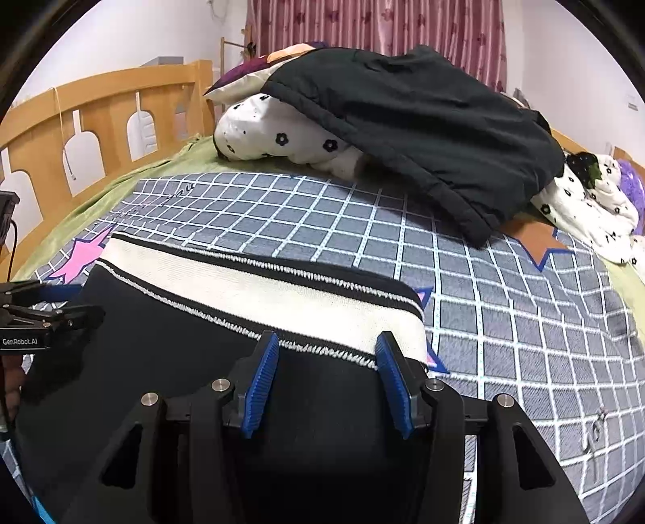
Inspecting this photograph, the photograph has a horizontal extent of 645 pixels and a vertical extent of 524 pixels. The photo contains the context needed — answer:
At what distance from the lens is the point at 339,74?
12.08 inches

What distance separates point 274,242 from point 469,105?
34.5cm

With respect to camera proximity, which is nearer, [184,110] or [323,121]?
[323,121]

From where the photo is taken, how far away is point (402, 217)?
327mm

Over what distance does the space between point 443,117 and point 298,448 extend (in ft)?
1.250

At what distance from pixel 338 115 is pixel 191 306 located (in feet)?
1.075

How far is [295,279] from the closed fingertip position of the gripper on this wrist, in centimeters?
4.1

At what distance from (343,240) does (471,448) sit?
244mm

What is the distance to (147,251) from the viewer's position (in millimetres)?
169

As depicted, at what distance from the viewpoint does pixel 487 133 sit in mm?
250

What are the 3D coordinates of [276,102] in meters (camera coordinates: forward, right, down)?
(0.395, -0.099, -0.335)

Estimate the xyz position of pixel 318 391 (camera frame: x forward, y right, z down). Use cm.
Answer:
(10.4, -0.4, 5.3)

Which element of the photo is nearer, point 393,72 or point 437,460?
point 437,460

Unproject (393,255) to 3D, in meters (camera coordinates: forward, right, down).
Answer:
(0.264, 0.072, -0.021)

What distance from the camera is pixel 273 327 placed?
0.420ft

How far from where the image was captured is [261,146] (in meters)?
0.445

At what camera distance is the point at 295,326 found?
12.7 cm

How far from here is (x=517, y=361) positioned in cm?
16.1

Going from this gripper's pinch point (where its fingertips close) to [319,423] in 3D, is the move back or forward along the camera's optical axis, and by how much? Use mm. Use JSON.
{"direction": "back", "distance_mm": 36}

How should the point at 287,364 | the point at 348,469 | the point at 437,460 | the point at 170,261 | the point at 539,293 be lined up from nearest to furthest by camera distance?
1. the point at 437,460
2. the point at 348,469
3. the point at 287,364
4. the point at 170,261
5. the point at 539,293

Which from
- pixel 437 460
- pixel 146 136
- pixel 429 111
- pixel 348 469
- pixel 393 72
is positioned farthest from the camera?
pixel 146 136

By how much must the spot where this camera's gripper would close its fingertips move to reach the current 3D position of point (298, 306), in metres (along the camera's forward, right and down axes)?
(0.004, -0.017, -0.019)

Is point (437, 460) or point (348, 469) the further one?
point (348, 469)

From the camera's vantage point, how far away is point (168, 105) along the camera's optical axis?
620mm

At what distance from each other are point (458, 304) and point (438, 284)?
0.029 m

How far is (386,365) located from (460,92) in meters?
0.399

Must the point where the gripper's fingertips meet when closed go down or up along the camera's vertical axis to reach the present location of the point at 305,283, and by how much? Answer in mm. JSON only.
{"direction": "up", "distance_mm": 31}
